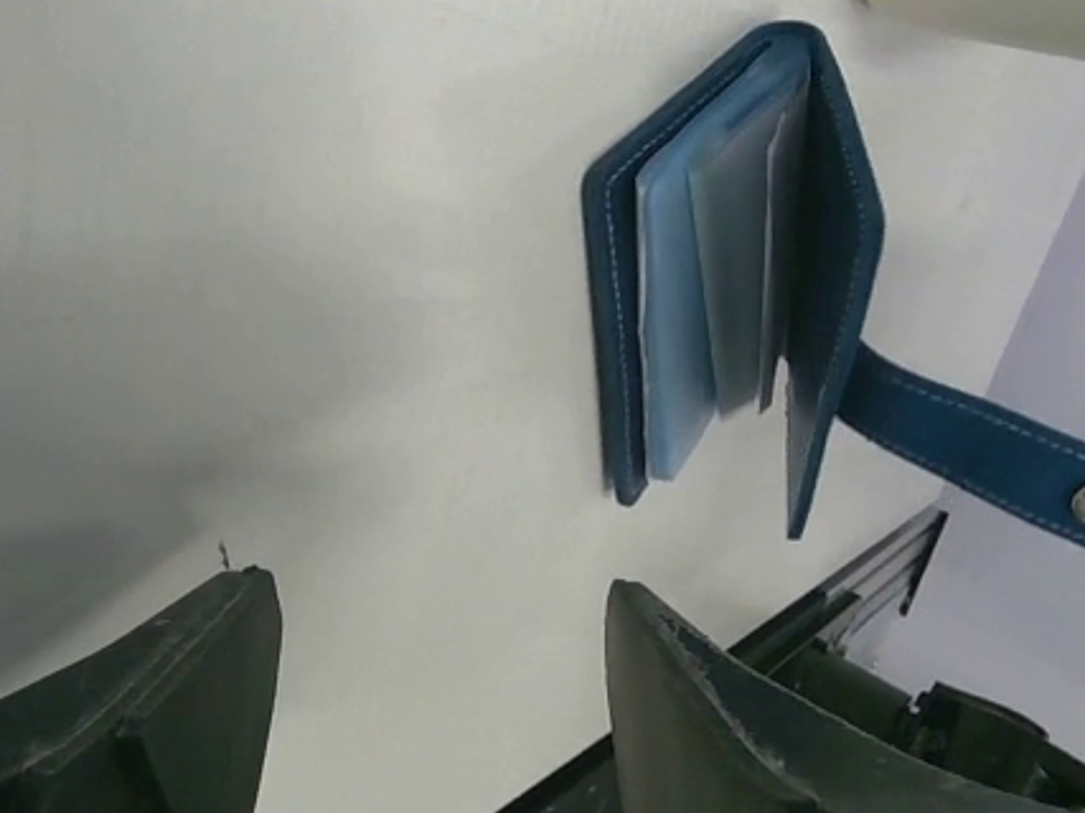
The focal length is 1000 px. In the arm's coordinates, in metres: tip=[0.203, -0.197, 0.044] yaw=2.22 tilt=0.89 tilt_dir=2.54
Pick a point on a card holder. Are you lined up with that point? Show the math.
Card holder: pixel (727, 270)
Where the gripper would land, going straight down: (273, 490)
Error right in the picture ≈ 0.135 m
Error up in the picture ≈ -0.003 m
Picture right, in the arm's axes = (cos(yaw), sin(yaw)) = (cos(2.22), sin(2.22)) = (-0.605, 0.797)
Picture up, in the arm's axes = (-sin(yaw), cos(yaw)) = (-0.797, -0.605)
Move = error right × picture right + error up × picture up = 0.135 × (-0.605, 0.797) + (-0.003) × (-0.797, -0.605) = (-0.079, 0.109) m
Target = tip + move = (0.203, -0.197) + (-0.079, 0.109) = (0.124, -0.088) m
Distance to move = √((-0.079)² + 0.109²) = 0.135 m
Lined up (within 0.02 m)? 0.135 ≥ 0.02, so no
